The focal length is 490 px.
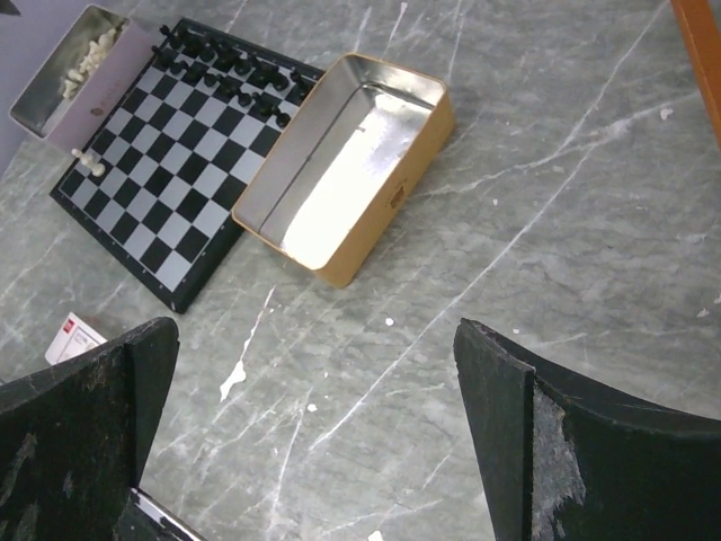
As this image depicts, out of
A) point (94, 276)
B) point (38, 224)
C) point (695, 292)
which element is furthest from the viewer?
point (38, 224)

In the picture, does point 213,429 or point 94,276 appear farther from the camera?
point 94,276

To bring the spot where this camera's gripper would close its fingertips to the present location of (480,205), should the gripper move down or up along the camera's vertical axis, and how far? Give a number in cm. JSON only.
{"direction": "up", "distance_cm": 7.1}

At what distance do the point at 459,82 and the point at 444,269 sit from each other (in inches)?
7.18

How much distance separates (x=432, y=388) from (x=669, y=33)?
1.125 ft

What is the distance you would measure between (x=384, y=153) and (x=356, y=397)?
8.62 inches

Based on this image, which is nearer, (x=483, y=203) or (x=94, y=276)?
(x=483, y=203)

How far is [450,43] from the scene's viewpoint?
1.554ft

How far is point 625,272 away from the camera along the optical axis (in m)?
0.356

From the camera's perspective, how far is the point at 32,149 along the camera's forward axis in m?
0.658

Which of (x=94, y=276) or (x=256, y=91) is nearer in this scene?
(x=256, y=91)

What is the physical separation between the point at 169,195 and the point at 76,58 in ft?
1.074

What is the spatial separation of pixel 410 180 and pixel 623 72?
0.627 ft

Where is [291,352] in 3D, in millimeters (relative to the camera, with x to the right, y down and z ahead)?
(-61, 71, 422)

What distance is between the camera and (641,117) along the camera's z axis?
1.276 ft

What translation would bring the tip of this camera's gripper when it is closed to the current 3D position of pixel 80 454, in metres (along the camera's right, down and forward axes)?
(-0.039, 0.017, -0.059)

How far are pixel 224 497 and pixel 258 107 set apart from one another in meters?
0.374

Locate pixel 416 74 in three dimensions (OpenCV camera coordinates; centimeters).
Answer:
(4.6, -16.5, 41.3)

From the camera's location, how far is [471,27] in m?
0.471

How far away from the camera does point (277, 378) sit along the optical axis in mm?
418

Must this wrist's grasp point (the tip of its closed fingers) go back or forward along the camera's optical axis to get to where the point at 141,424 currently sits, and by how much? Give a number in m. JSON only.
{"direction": "back", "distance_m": 0.030}

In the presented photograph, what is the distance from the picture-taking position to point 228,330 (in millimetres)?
450

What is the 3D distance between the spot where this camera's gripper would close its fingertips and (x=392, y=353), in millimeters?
252

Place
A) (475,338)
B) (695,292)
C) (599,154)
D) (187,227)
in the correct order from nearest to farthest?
(475,338), (695,292), (599,154), (187,227)

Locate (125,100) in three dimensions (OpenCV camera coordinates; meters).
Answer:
(-0.294, -0.212, 0.591)

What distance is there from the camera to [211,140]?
1.693ft

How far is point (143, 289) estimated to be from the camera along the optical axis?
503 millimetres
